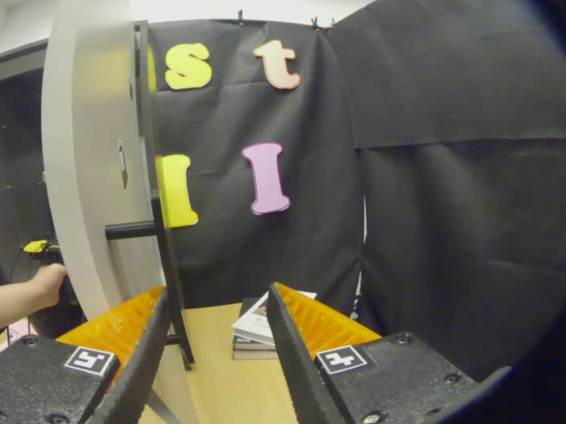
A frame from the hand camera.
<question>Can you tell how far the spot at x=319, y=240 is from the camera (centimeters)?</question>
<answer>The depth is 112.8 centimeters.</answer>
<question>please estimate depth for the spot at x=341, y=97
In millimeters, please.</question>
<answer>1180 millimeters, roughly.</answer>
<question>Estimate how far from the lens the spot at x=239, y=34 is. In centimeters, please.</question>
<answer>The depth is 99.2 centimeters.</answer>
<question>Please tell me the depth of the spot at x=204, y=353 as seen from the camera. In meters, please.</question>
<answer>The depth is 0.596 meters.</answer>
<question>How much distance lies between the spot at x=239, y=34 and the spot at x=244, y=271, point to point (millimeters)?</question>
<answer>It's about 1270 millimeters.</answer>
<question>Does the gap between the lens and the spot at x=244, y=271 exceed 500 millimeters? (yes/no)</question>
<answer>yes</answer>
